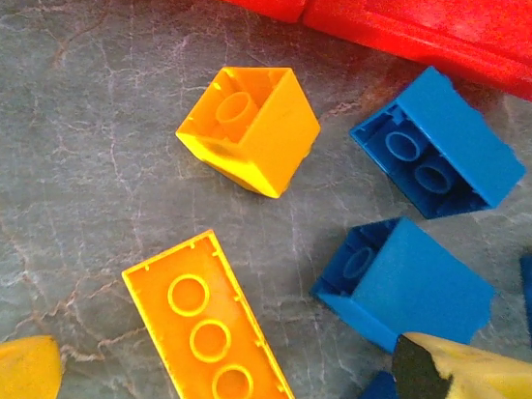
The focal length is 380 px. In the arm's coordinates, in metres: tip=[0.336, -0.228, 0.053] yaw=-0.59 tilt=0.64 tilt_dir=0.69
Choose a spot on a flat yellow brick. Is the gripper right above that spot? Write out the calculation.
Flat yellow brick: at (208, 349)
Spot straight below the gripper: (205, 336)
Error right in the image ≈ 0.001 m
Error up in the image ≈ -0.004 m
Image right, in the arm's axes = (cos(yaw), sin(yaw)) = (cos(-0.59), sin(-0.59)) = (0.831, -0.556)
Image up, in the arm's axes = (-sin(yaw), cos(yaw)) = (0.556, 0.831)
Move = error right × image right + error up × image up = 0.001 × (0.831, -0.556) + (-0.004) × (0.556, 0.831) = (-0.001, -0.004) m
Goal = tip + move = (0.336, -0.228) + (-0.001, -0.004) = (0.335, -0.232) m
Distance to move = √((-0.001)² + (-0.004)²) = 0.004 m
Lined up (within 0.02 m)? 0.004 < 0.02, so yes
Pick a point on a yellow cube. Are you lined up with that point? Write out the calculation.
Yellow cube: at (250, 128)
Spot straight below the gripper: (205, 336)
Error right in the image ≈ 0.010 m
Error up in the image ≈ 0.062 m
Image right, in the arm's axes = (cos(yaw), sin(yaw)) = (cos(-0.59), sin(-0.59)) = (0.831, -0.556)
Image up, in the arm's axes = (-sin(yaw), cos(yaw)) = (0.556, 0.831)
Move = error right × image right + error up × image up = 0.010 × (0.831, -0.556) + 0.062 × (0.556, 0.831) = (0.043, 0.046) m
Goal = tip + move = (0.336, -0.228) + (0.043, 0.046) = (0.379, -0.182) m
Distance to move = √(0.043² + 0.046²) = 0.063 m
Lined up (within 0.02 m)? 0.063 ≥ 0.02, so no
